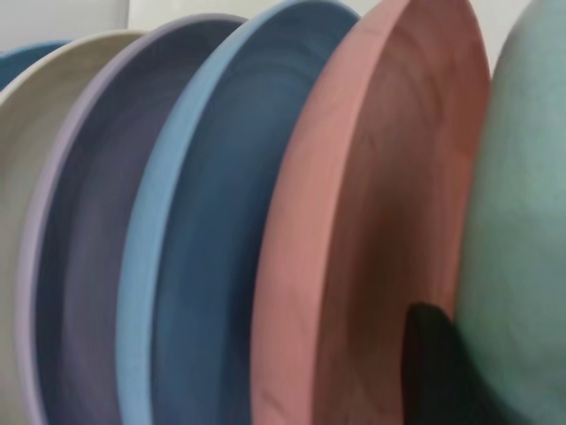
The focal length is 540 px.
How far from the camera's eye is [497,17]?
0.951 feet

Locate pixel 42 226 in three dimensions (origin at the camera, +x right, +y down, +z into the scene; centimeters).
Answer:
(-6.7, 0.2, 14.9)

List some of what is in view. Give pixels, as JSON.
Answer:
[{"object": "green plate", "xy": [521, 222]}, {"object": "salmon-pink plate", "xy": [380, 222]}]

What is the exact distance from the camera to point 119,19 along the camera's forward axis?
41.6 centimetres

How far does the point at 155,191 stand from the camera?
14.1 centimetres

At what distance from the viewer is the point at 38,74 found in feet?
0.61

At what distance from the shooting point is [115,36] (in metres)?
0.20

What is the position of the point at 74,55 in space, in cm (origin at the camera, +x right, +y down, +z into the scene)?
(-7.6, -5.8, 19.3)

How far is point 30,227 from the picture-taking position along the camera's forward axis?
0.15m

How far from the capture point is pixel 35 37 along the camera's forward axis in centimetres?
42.1

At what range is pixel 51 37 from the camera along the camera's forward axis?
42.2 centimetres
